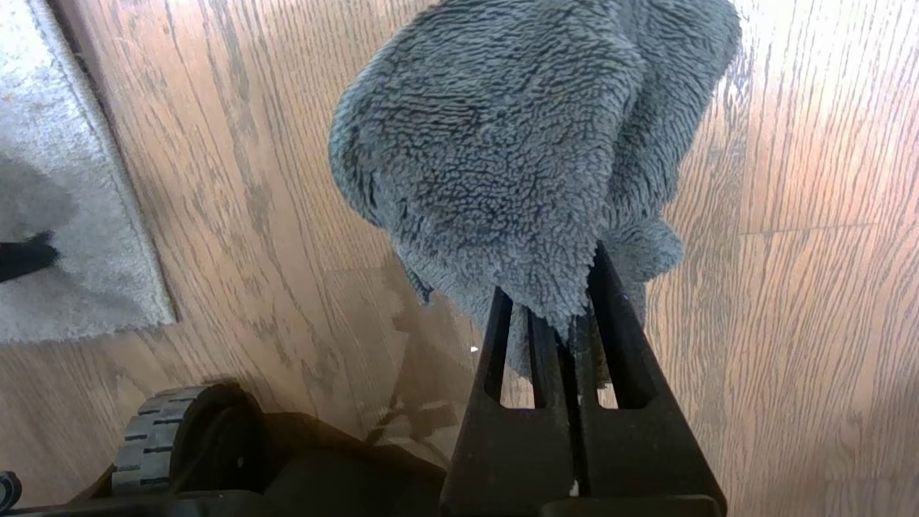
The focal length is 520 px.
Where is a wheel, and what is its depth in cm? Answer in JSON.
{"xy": [189, 450], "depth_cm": 44.6}
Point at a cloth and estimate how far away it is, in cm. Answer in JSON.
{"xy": [59, 190], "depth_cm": 44.5}
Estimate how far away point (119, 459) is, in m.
0.42
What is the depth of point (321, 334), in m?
0.51
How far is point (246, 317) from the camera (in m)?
0.51
